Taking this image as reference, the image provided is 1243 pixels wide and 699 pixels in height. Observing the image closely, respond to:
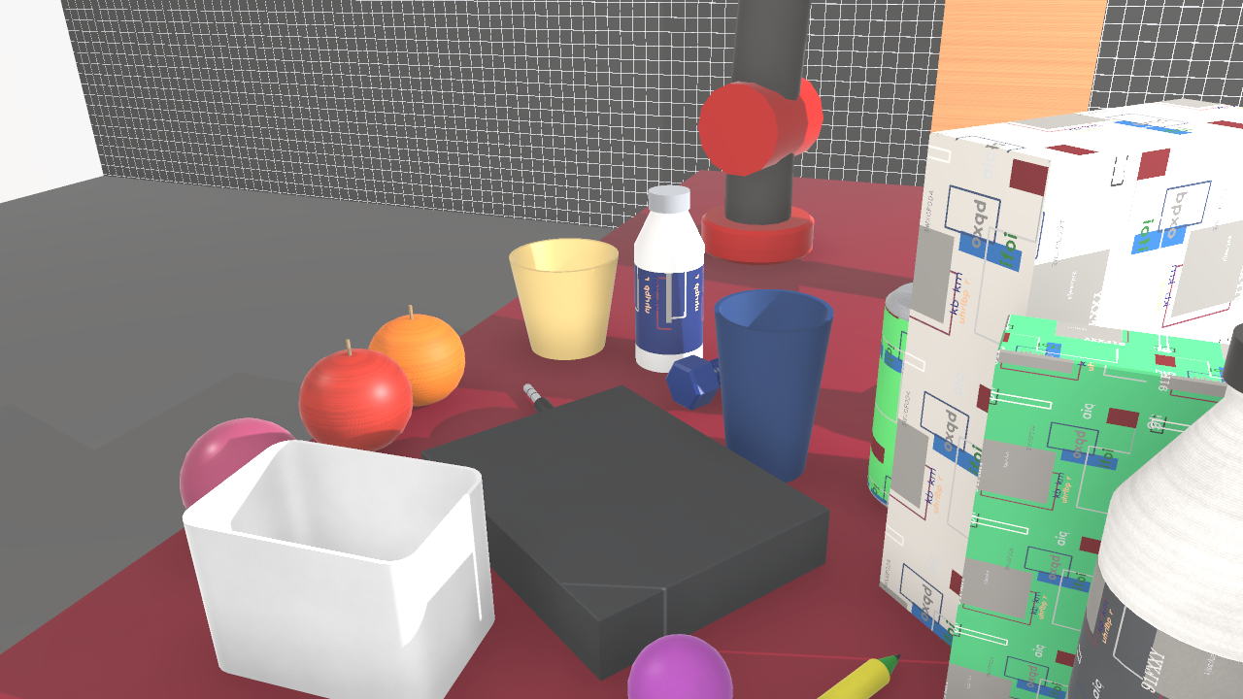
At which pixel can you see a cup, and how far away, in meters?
[565, 297], 0.703 meters

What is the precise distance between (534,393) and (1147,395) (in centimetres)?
42.3

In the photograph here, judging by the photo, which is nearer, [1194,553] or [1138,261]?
[1194,553]

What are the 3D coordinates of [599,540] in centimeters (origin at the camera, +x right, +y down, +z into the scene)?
(-1.1, 9.2, 45.7)

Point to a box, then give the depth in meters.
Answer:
(632, 523), 0.469 meters

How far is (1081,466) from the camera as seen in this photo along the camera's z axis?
328mm

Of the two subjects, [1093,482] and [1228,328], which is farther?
[1228,328]

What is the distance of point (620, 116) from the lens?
3.846m

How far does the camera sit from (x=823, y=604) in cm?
46.3

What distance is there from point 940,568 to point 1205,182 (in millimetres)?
195

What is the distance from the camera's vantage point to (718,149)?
35.89 inches

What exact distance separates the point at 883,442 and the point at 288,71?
4450mm

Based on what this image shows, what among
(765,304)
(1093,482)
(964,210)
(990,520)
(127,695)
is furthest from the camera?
(765,304)

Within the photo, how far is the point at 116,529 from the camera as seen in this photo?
2054 mm

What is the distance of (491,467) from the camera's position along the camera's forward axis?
1.711 feet

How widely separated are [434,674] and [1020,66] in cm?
191.1

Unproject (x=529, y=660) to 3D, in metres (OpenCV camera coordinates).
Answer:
(-0.042, 0.142, 0.432)

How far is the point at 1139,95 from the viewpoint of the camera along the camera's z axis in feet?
10.171

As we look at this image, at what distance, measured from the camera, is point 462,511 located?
0.409 meters
